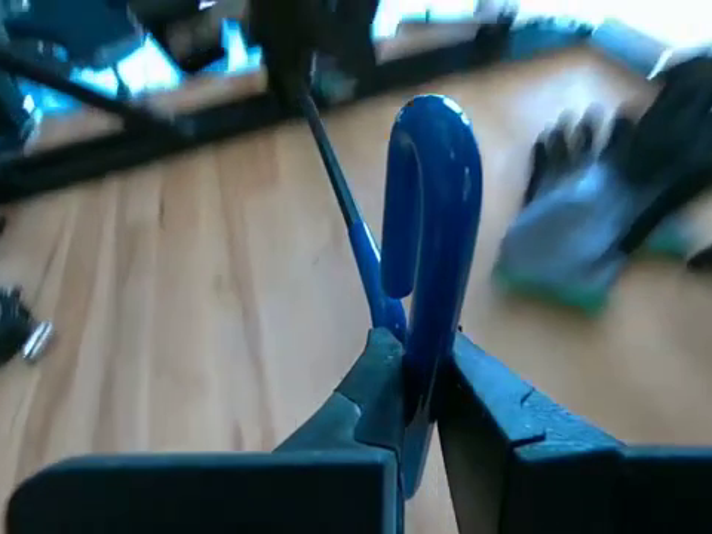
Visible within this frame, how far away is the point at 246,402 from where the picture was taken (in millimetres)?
333

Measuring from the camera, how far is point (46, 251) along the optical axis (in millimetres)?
484

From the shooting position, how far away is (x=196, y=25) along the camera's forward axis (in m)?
0.26

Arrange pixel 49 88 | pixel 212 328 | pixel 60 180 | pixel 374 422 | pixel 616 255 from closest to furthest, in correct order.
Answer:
pixel 374 422
pixel 616 255
pixel 212 328
pixel 49 88
pixel 60 180

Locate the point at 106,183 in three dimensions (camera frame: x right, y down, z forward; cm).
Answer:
(-28.0, -9.4, 54.9)

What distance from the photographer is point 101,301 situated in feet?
1.39

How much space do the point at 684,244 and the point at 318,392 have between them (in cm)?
28.7

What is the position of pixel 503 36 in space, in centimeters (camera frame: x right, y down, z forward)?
(18.8, -29.4, 60.3)

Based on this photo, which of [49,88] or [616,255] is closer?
[616,255]

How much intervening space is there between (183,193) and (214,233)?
0.277 feet

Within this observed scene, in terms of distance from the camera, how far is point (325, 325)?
1.198 ft

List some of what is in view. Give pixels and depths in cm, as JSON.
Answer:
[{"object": "blue-handled hex key", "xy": [429, 223], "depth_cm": 7.5}]

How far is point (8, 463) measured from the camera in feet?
1.09

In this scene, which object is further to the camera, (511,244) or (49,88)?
(49,88)

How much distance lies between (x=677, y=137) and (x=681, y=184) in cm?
6.5

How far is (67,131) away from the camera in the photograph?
2.011 ft

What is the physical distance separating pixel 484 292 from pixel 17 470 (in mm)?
347

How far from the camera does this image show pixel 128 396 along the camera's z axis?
353 mm
